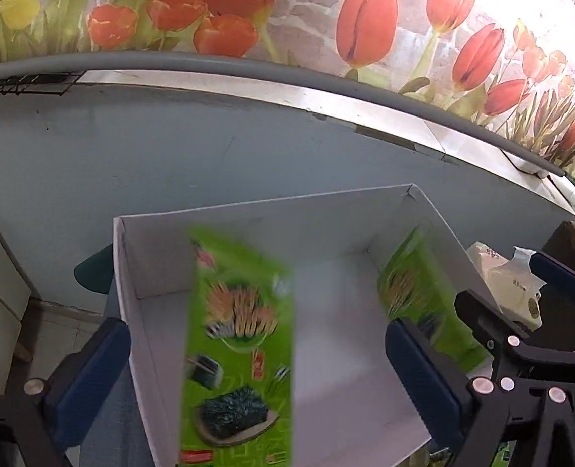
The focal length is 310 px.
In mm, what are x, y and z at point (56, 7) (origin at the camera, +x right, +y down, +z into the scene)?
(-199, -203, 158)

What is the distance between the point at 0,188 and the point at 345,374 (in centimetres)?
58.6

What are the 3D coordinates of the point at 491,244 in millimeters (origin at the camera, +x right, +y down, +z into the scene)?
(427, 24, 544)

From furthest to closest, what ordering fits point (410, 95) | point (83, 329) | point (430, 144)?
1. point (83, 329)
2. point (430, 144)
3. point (410, 95)

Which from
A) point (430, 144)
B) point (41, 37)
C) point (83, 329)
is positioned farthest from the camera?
point (83, 329)

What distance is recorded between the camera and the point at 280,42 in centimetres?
24.1

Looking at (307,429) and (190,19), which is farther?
(307,429)

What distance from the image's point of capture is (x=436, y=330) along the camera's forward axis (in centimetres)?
22.8

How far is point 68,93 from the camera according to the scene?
0.876ft

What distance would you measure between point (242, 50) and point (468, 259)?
0.29m

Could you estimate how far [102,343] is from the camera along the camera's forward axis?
82 mm

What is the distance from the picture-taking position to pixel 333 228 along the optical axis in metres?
0.30

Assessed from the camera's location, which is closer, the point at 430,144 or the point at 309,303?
the point at 309,303

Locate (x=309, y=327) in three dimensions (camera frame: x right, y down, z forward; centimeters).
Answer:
(2.3, 9.4, 30.1)

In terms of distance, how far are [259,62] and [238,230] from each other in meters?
0.15

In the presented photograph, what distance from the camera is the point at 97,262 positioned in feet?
1.30

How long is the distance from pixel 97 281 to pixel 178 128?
285 mm

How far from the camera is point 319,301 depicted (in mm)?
321

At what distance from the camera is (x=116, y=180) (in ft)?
1.23

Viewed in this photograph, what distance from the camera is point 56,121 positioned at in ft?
0.95

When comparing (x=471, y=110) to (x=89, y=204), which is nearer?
(x=471, y=110)

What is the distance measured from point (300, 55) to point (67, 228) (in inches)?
18.37

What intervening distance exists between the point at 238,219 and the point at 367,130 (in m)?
0.21
